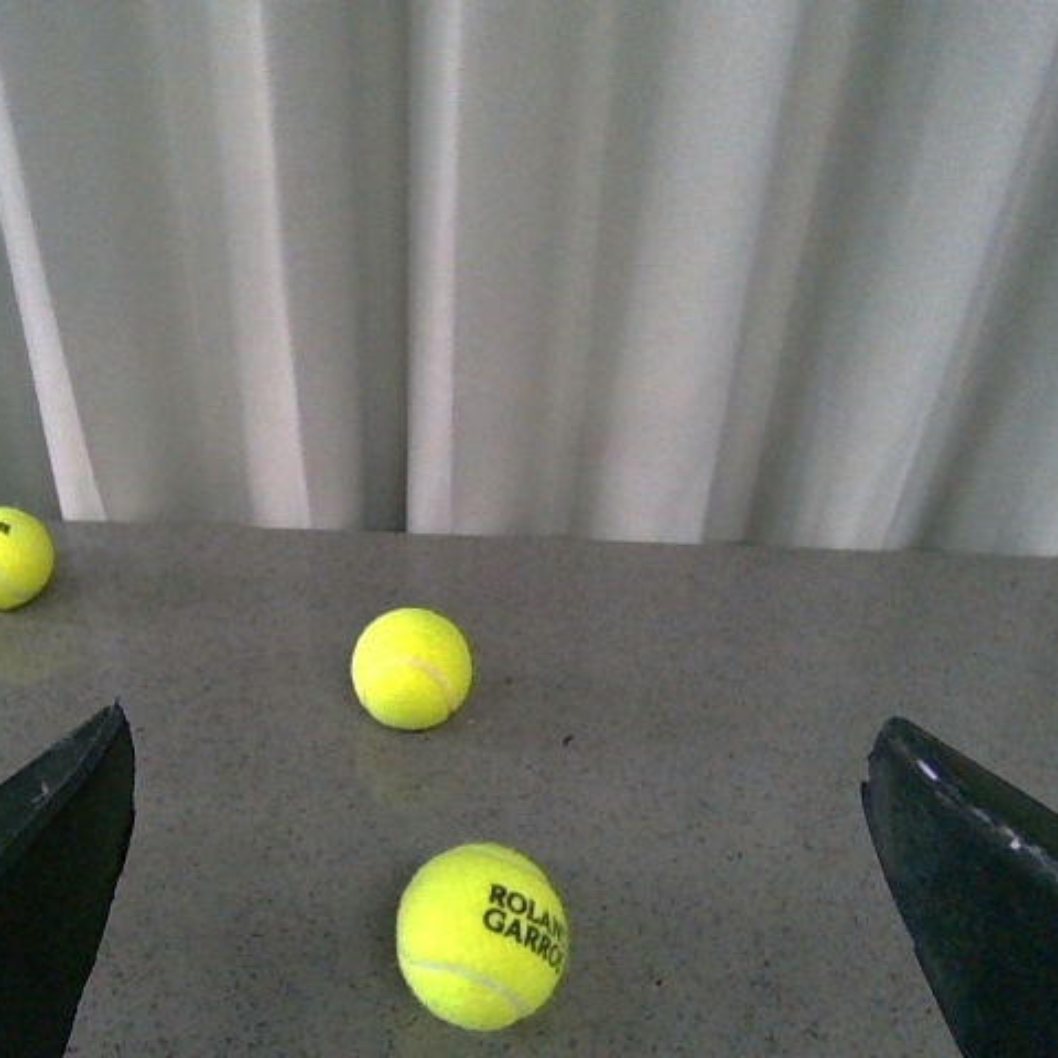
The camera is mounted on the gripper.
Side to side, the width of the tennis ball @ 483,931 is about 67 mm.
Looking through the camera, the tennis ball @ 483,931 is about 327 mm away.
